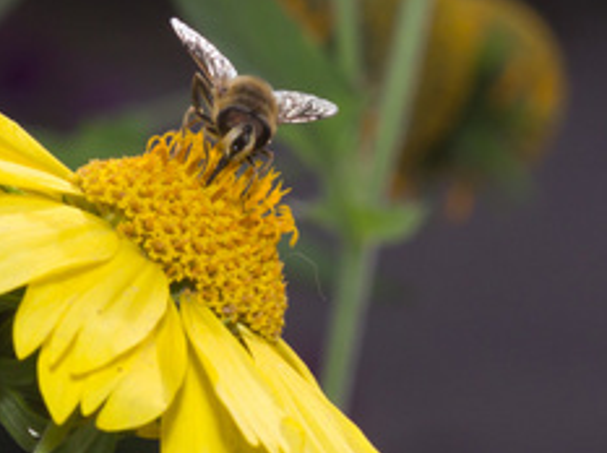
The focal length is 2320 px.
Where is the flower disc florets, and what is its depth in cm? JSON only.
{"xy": [201, 225], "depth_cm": 18.6}
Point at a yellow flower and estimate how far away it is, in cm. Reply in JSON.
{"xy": [139, 324], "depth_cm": 16.8}
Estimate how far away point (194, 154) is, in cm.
19.3
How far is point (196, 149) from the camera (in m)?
0.194
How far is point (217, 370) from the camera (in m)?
0.170
